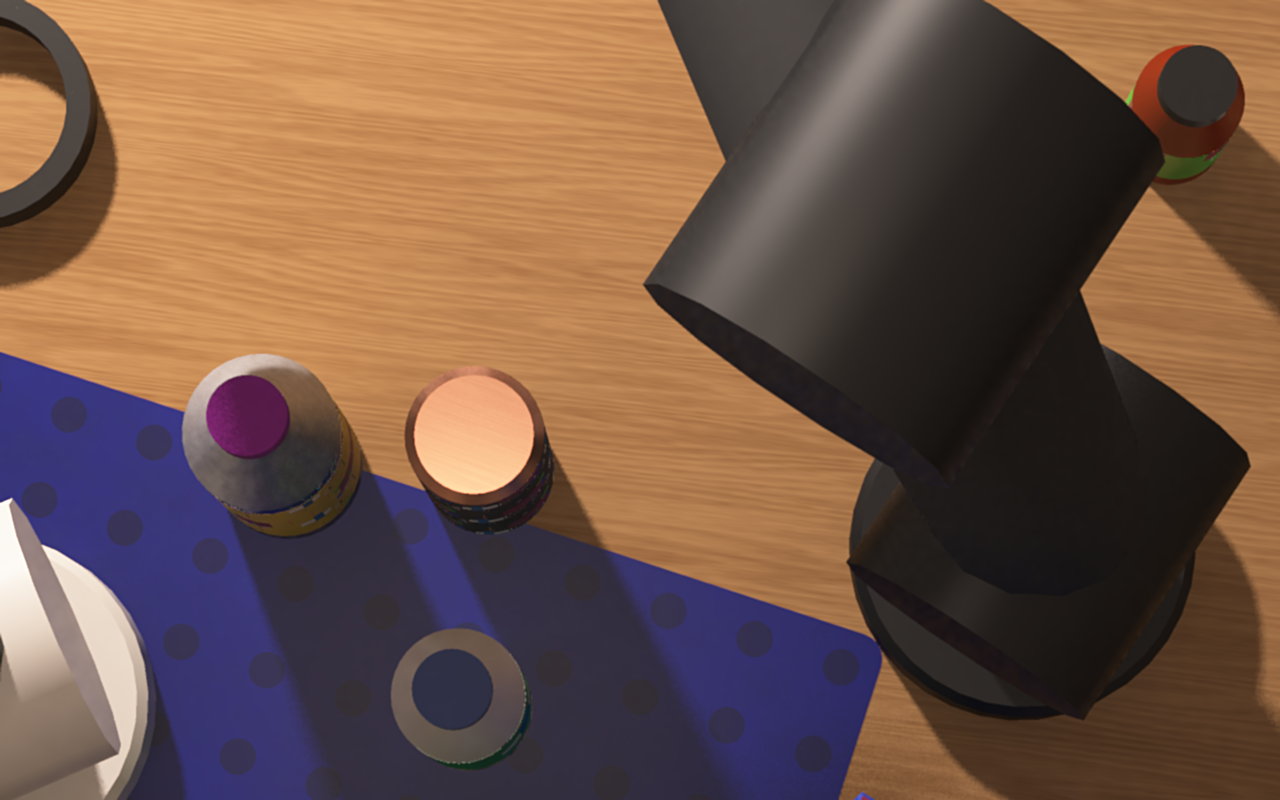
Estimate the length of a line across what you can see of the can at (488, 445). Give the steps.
Real size ≈ 5.1 cm
Endpoints: (420, 480), (542, 419)
Apparent size = √((542 - 420)² + (480 - 419)²) = 136 px
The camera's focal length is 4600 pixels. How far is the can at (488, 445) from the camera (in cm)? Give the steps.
Distance = focal length · real size / apparent size = 4600 · 5.1 / 136 = 172.5 cm
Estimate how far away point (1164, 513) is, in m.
1.662
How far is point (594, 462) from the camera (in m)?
1.870
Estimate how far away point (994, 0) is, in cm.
189.0
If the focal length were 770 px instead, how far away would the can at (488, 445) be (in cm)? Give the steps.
Distance = focal length · real size / apparent size = 770 · 5.1 / 136 = 28.9 cm
